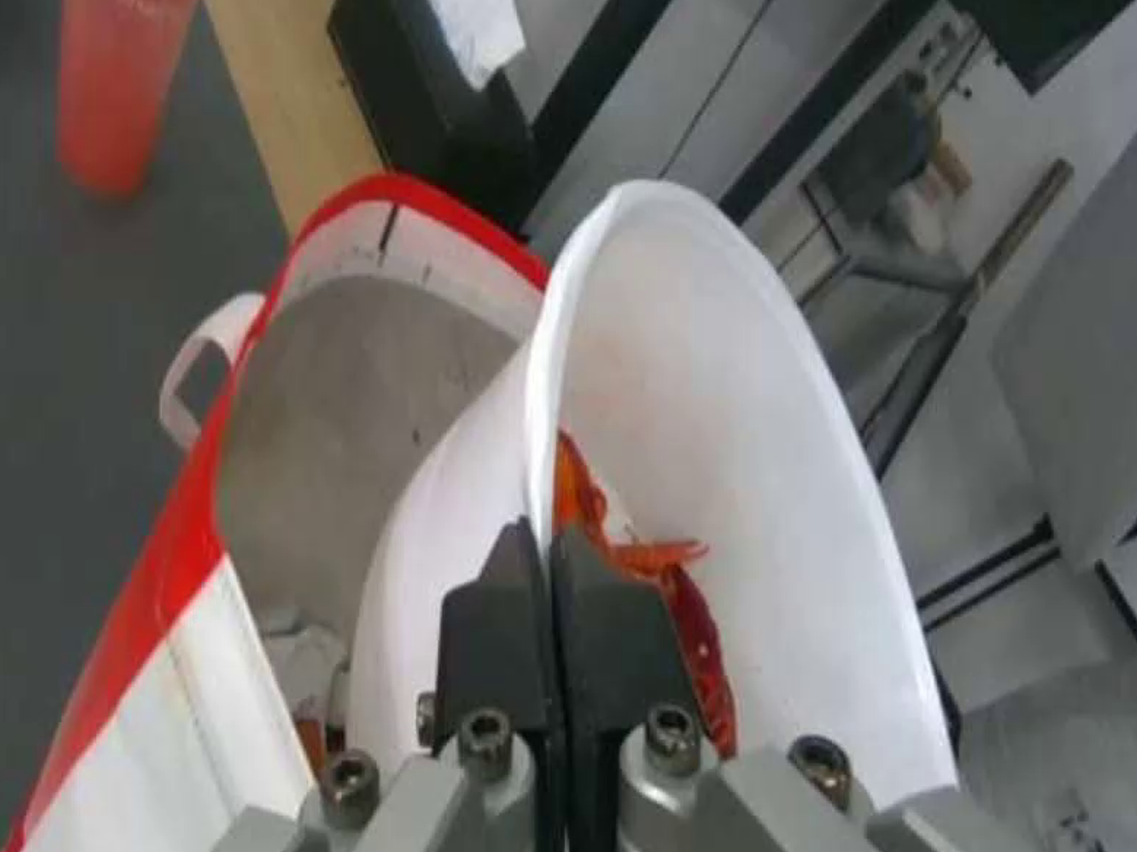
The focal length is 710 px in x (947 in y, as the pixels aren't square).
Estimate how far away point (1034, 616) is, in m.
2.295
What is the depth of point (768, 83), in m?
1.101
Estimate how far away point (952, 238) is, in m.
2.220
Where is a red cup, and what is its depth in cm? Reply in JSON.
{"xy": [124, 21], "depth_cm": 42.2}
